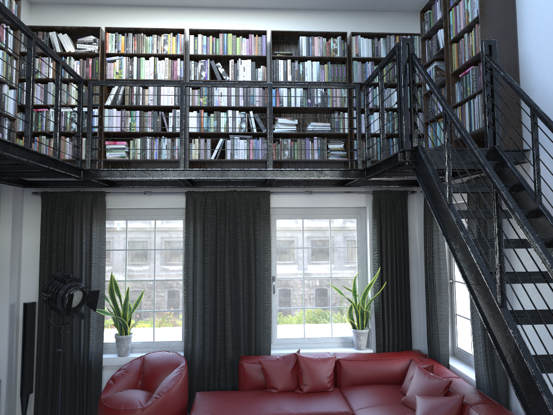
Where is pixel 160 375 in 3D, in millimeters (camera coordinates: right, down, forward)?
(-1127, 1823, 4655)

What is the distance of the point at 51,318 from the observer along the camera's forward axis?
503 cm

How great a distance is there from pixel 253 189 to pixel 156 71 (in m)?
1.66

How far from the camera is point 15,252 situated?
5044mm

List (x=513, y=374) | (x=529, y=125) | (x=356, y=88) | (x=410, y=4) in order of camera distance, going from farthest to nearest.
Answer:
(x=410, y=4), (x=356, y=88), (x=529, y=125), (x=513, y=374)

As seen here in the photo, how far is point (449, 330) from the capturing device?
5090 mm

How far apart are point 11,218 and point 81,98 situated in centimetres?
160

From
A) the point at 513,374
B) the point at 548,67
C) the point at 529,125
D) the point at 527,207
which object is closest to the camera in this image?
the point at 513,374

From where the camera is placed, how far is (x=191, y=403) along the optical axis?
505cm

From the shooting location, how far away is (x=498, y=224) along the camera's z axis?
232cm

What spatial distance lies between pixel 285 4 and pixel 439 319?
3.82 metres

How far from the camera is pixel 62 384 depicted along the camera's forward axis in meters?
5.03

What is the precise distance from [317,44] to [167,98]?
69.5 inches

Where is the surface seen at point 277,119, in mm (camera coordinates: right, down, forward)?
(15, -751, 5243)

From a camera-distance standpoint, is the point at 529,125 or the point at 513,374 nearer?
the point at 513,374

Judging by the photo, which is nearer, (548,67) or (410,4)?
(548,67)

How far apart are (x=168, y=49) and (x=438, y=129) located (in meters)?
2.96

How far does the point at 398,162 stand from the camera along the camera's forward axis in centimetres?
351

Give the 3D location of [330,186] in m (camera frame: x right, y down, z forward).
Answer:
(0.61, -0.02, 5.40)

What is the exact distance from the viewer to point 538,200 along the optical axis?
2919 mm

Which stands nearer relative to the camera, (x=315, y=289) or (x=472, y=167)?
(x=472, y=167)

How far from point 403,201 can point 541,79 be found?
7.53 feet

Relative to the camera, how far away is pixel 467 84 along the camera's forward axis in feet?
12.8
